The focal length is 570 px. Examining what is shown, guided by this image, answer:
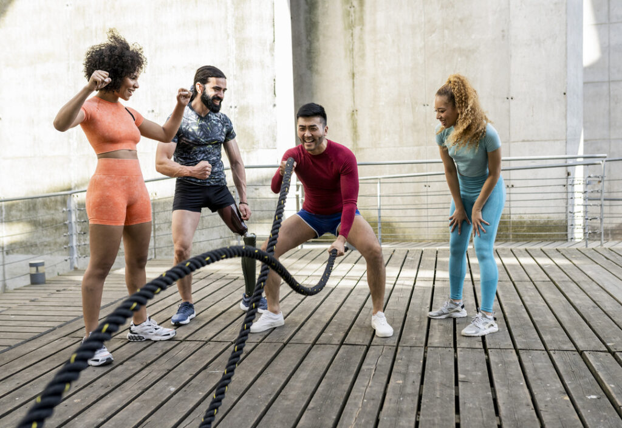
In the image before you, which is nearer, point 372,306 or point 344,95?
point 372,306

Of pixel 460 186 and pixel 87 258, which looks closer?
pixel 460 186

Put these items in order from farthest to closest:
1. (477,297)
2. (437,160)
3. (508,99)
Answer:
1. (508,99)
2. (437,160)
3. (477,297)

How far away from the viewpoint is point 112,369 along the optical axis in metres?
2.58

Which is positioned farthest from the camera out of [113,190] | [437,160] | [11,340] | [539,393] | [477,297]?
[437,160]

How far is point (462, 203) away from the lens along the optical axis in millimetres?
3225

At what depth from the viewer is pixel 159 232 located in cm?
786

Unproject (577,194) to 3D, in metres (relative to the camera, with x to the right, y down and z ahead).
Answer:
(3.48, -0.26, 7.47)

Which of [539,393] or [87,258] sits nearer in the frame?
[539,393]

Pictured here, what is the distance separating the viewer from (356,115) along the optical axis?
7824 millimetres

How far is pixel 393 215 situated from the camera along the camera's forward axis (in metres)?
7.85

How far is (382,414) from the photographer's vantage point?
6.73 ft

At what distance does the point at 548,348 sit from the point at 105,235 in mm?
2162

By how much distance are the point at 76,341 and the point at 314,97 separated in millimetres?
5522

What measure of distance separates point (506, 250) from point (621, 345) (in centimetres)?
311

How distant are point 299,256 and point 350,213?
302 cm

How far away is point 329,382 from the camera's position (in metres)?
2.38

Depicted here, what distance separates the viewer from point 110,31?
2.69 m

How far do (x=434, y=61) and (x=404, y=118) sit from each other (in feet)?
2.77

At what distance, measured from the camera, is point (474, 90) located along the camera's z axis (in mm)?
2947

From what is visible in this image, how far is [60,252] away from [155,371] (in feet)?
21.5

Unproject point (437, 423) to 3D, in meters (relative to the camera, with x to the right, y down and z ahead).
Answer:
(0.44, 0.72, 1.97)

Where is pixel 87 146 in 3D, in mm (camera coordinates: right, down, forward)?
(-3143, -953, 8055)
